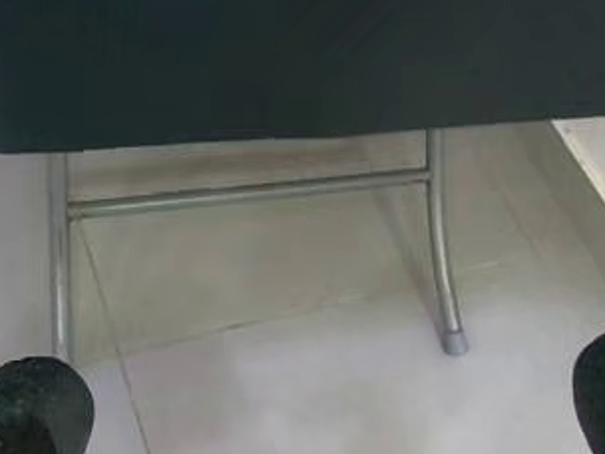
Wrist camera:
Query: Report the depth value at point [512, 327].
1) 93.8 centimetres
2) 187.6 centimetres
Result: 1
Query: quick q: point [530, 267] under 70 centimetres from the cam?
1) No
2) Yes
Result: 1
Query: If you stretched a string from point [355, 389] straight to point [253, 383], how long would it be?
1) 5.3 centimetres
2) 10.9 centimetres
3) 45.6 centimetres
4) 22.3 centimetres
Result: 2
